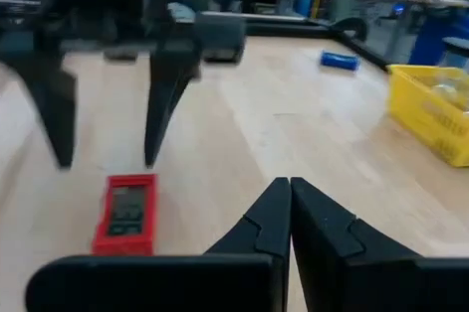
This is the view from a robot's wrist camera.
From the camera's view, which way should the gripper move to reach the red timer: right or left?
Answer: Left.
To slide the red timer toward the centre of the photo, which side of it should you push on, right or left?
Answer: Left.
